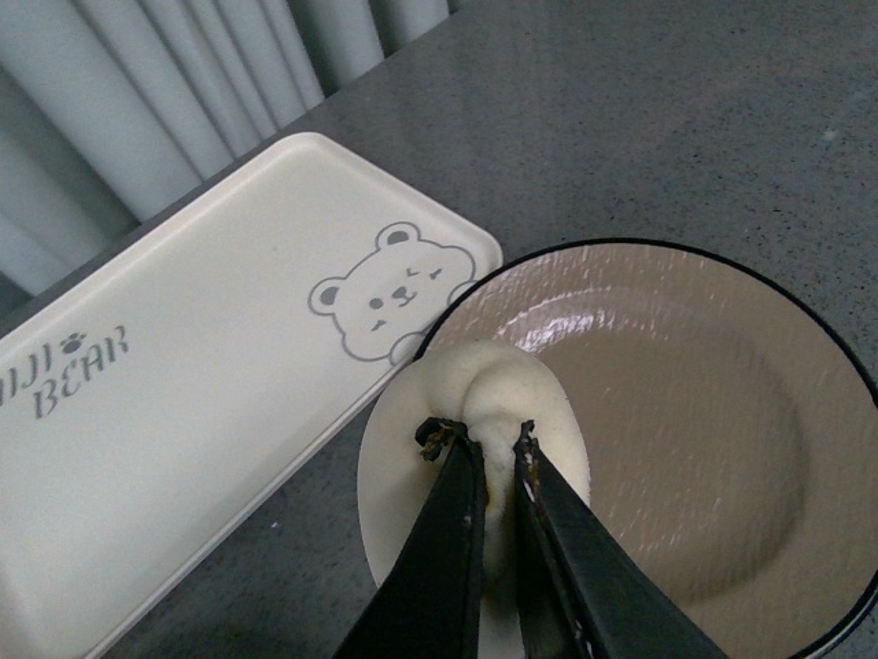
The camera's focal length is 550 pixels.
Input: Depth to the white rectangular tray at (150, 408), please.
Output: 14.6 inches
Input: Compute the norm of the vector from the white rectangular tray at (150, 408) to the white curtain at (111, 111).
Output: 9.2 inches
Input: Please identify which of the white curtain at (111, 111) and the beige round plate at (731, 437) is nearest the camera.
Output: the beige round plate
